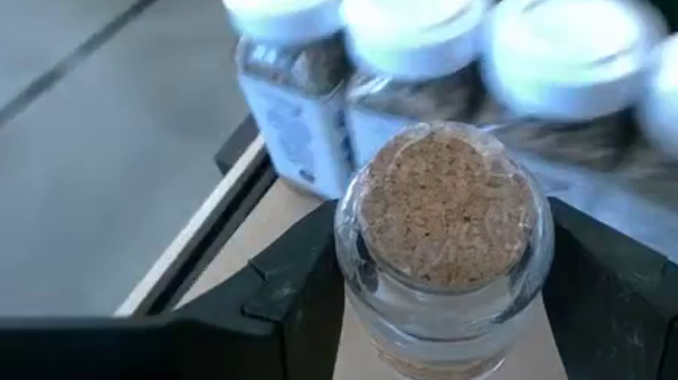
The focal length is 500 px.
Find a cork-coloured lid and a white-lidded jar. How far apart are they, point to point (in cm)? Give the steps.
Cork-coloured lid: at (447, 207), depth ≈ 8.6 cm
White-lidded jar: at (574, 36), depth ≈ 12.7 cm
Gap in the image plane ≈ 5.2 cm
Depth gap = 12.7 − 8.6 = 4.1 cm
Distance = √(gap in the image plane² + depth gap²) = √(5.2² + 4.1²) = 6.6 cm
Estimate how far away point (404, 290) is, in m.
0.083
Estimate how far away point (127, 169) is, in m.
1.353
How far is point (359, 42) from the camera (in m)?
0.144
